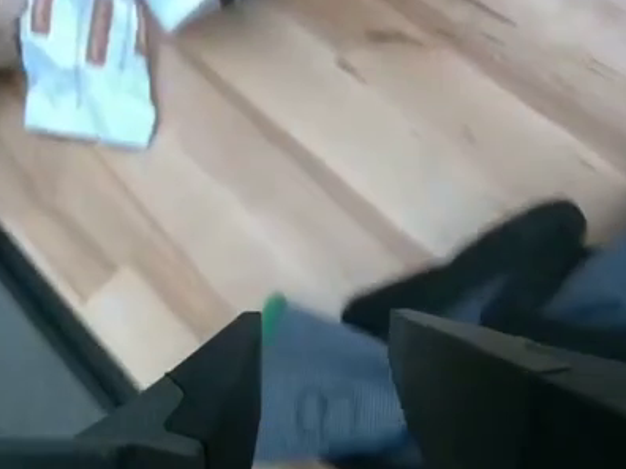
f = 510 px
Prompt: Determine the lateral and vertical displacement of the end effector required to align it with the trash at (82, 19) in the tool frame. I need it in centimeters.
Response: left 11.4, then up 7.2

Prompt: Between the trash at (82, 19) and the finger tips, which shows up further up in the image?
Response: the trash at (82, 19)

